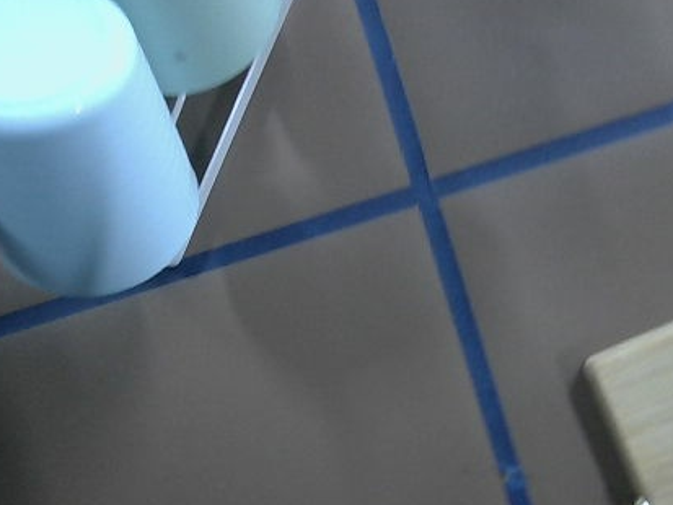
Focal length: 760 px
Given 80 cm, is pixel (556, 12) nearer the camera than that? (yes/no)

Yes.

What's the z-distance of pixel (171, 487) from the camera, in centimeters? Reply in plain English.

Looking through the camera, pixel (171, 487) is about 34.9 cm away.

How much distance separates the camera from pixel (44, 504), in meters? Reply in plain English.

Pixel (44, 504) has a depth from the camera of 0.353 m.

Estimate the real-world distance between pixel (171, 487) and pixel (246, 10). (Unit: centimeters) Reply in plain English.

The Euclidean distance from pixel (171, 487) to pixel (246, 10) measures 21.7 cm.

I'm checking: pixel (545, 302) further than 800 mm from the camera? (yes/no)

No.

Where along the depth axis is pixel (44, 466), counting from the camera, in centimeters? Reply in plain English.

The distance from the camera to pixel (44, 466) is 35.4 cm.

